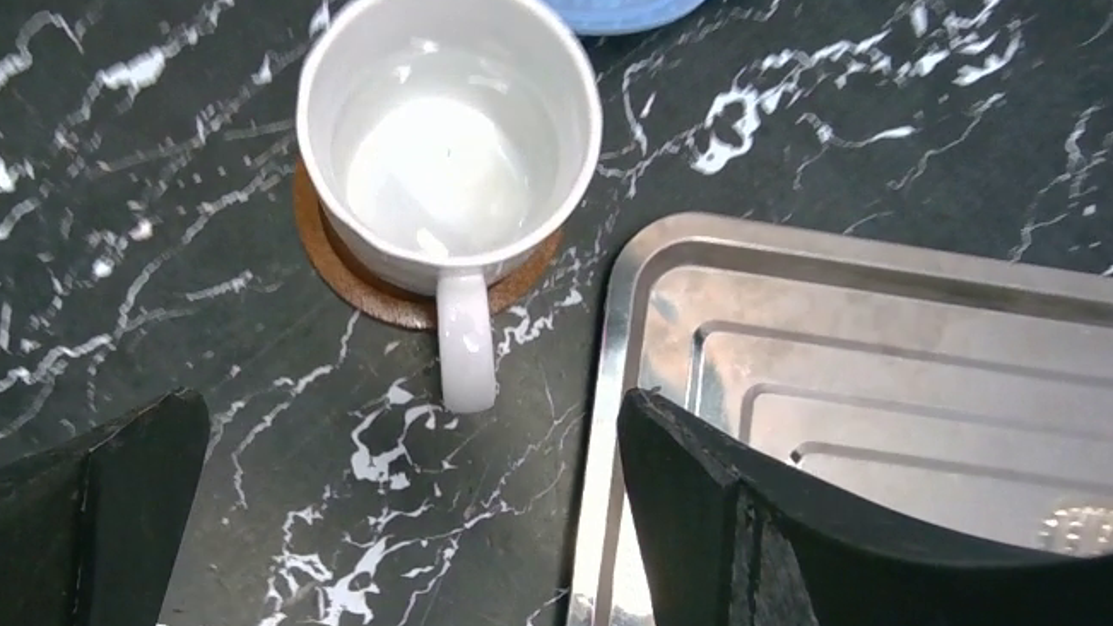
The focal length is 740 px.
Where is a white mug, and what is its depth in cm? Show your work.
Position in the image: (448, 108)
Edges: (298, 117), (555, 229)
Apparent size = sqrt((555 - 298)**2 + (229 - 117)**2) = 280 px
Actual size ~ 7.9 cm
Distance = focal length * actual size / apparent size = 740 * 7.9 / 280 = 20.9 cm
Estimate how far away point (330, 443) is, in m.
0.30
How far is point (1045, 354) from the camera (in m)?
0.31
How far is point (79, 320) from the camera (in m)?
0.30
